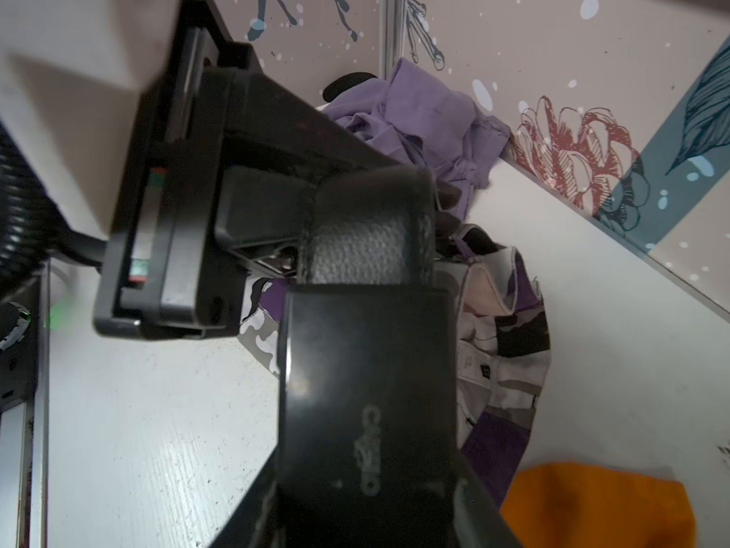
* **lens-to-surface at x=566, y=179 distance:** 51.2 centimetres
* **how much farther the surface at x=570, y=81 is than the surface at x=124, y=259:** 37.1 centimetres
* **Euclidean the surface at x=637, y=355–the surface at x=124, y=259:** 46.7 centimetres
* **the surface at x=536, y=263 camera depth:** 42.1 centimetres
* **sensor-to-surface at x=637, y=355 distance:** 34.8 centimetres
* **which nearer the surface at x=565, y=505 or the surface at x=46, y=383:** The surface at x=565, y=505
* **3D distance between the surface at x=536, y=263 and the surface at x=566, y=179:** 19.1 centimetres
